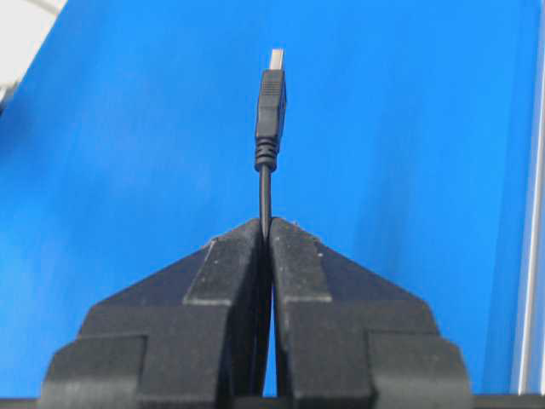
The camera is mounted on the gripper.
Give me the range from the camera to the surface at (110, 192). I need it in inches. Answer in a sentence. The distance from the camera to the surface at (110, 192) is 10.0 inches.
How far is the surface at (474, 289) from me, looking through this camera in inches? Answer in a sentence. In this image, the depth of the surface at (474, 289) is roughly 8.8 inches.
I need to know: is the surface at (77, 298) over 6 inches from the camera? Yes
I need to know: is the surface at (518, 313) over 3 inches from the camera? Yes
i need the depth for the surface at (521, 189)
I need it in inches. Answer in a sentence. From the look of it, the surface at (521, 189) is 9.5 inches from the camera.
